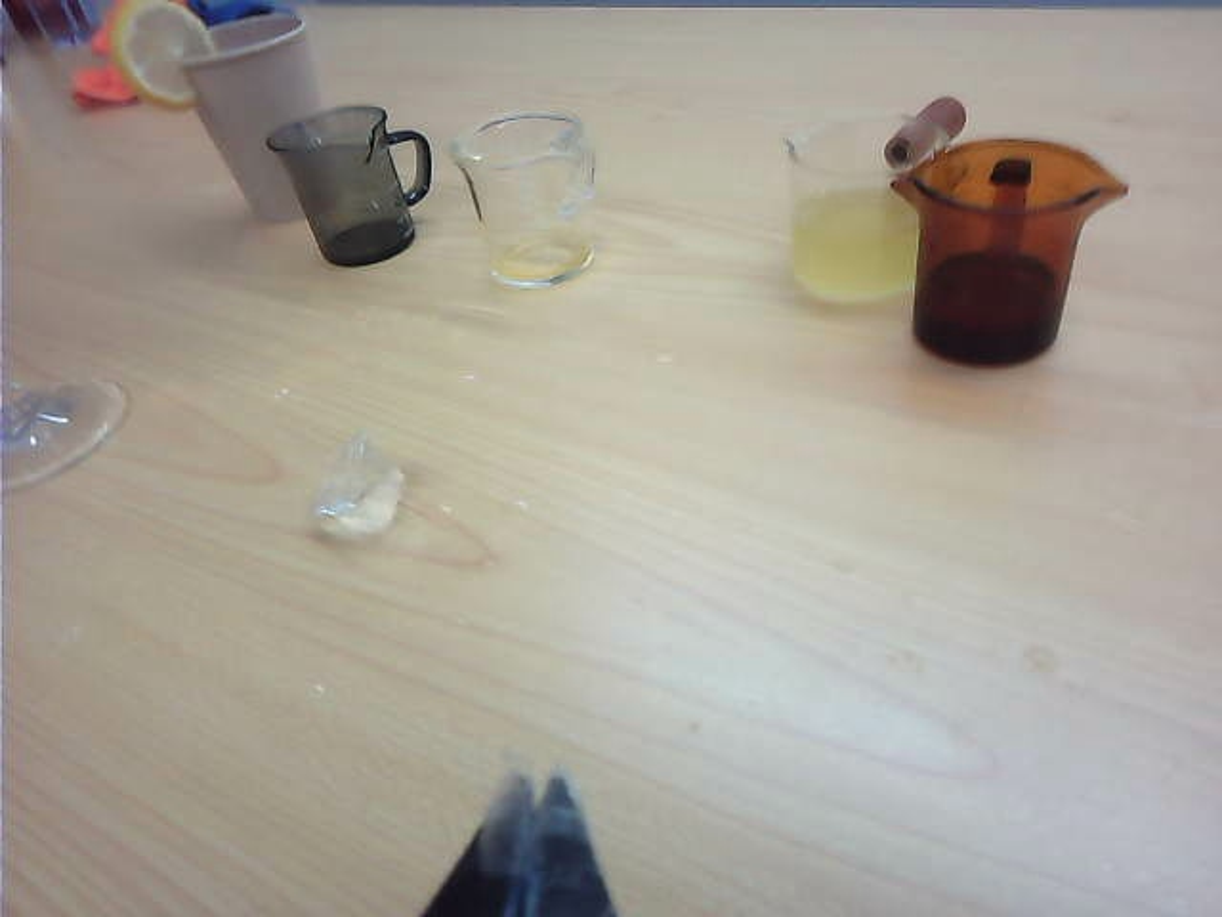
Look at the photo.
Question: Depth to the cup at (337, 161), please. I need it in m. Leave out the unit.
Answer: 0.410

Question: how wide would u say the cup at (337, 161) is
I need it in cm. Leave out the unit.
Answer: 7.7

